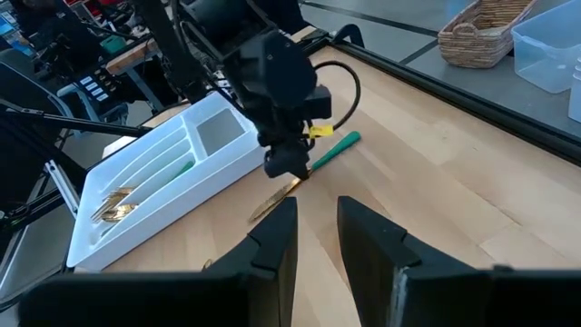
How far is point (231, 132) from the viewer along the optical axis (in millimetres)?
664

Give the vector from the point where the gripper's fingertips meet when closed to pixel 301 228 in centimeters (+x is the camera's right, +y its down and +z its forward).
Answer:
(0.7, 7.4, 30.7)

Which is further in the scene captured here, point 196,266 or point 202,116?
point 202,116

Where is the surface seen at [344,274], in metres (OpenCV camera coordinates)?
(0.065, 0.131, 0.346)

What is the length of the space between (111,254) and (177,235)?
122mm

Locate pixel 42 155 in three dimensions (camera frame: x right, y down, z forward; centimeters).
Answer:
(-57.2, -1.5, 68.2)

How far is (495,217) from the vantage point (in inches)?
12.73

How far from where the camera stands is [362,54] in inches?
26.16

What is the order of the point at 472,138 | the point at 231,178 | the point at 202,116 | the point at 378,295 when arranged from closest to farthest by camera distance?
the point at 378,295 < the point at 472,138 < the point at 231,178 < the point at 202,116

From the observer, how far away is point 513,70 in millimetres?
1596

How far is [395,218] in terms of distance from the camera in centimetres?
36.9

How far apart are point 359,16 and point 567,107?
6.470 ft

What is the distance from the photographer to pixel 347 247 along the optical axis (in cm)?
9.4

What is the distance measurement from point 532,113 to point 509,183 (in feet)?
4.527

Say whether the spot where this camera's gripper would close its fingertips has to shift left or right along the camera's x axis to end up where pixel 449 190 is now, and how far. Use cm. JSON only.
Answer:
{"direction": "right", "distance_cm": 18.9}

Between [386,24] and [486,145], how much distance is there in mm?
2478

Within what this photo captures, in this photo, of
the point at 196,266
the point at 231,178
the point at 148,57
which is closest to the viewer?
the point at 196,266

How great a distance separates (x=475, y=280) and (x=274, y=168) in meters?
0.327

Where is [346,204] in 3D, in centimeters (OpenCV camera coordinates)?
(1.9, 1.4, 9.8)

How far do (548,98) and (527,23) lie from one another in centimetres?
38.1

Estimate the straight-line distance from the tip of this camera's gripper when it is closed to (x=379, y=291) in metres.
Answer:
0.042

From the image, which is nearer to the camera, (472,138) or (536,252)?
(536,252)

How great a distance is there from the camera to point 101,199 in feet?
2.138

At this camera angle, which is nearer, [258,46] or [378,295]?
[378,295]

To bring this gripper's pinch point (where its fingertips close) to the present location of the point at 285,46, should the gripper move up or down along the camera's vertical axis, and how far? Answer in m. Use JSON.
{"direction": "up", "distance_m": 0.133}

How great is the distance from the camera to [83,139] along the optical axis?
110.97 inches

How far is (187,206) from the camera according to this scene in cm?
52.3
